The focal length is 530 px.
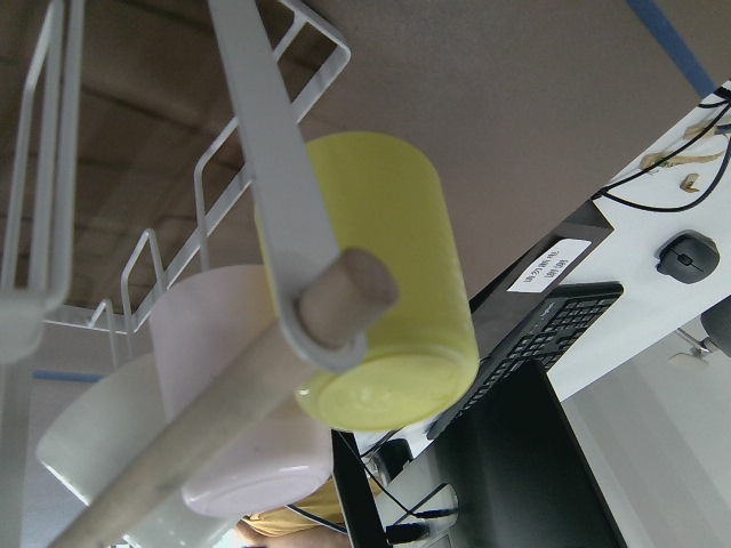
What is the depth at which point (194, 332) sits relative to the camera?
19.3 centimetres

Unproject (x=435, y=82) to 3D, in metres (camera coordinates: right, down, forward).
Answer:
(0.035, -0.097, 0.271)

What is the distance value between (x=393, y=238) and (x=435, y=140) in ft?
0.531

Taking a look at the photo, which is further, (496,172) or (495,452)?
(495,452)

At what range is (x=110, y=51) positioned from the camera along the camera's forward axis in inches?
8.37

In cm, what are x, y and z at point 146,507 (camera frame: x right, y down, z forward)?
(-5.5, 5.9, 13.3)

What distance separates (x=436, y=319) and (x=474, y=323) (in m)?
0.437

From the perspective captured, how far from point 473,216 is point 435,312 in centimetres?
22.9

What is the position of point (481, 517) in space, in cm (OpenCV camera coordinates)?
(11.8, 25.4, 54.6)

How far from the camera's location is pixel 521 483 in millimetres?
504

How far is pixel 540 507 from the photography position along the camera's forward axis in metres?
0.481

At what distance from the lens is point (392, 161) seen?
0.174 meters

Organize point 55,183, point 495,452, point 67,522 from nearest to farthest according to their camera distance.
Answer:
point 55,183 → point 495,452 → point 67,522

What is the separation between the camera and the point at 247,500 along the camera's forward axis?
7.79 inches

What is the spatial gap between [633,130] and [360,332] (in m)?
0.320

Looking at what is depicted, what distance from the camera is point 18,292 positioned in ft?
0.306

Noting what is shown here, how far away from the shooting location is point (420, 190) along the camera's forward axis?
0.572 feet

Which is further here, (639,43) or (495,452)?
(495,452)

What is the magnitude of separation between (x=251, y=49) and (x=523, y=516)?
19.20 inches

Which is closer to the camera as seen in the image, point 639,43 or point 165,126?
point 165,126

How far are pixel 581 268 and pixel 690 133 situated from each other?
0.690 feet

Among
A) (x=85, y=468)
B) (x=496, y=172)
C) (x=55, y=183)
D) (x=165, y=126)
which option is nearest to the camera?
(x=55, y=183)

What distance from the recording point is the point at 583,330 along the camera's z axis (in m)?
0.797
